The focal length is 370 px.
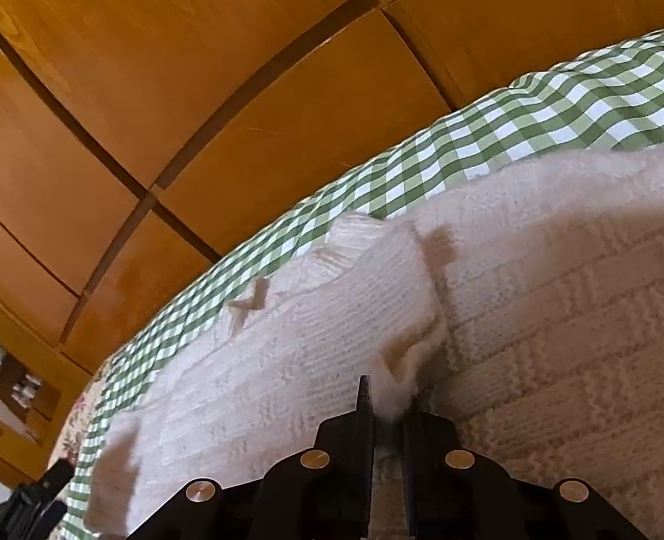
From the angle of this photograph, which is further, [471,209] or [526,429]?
[471,209]

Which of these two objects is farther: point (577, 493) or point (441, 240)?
point (441, 240)

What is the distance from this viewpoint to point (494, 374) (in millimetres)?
103

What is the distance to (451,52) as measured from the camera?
0.962ft

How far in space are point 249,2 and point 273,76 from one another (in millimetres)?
87

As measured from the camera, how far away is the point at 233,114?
37.3 centimetres

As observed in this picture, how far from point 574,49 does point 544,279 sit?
309 mm

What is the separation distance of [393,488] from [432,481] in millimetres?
33

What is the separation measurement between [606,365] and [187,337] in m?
0.381

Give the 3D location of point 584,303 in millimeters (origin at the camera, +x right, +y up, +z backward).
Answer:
(77, -9, -93)

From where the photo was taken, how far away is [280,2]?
284mm

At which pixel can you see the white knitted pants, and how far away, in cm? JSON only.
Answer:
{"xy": [626, 354], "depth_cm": 7.5}

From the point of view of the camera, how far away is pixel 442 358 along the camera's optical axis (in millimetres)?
119

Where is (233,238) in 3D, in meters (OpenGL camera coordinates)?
(-0.136, 0.044, -0.493)

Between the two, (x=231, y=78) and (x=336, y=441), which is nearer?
(x=336, y=441)

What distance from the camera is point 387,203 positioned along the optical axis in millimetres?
242

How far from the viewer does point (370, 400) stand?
0.354 ft

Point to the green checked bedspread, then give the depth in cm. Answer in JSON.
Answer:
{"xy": [596, 103], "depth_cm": 16.2}

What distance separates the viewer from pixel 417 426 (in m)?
0.088
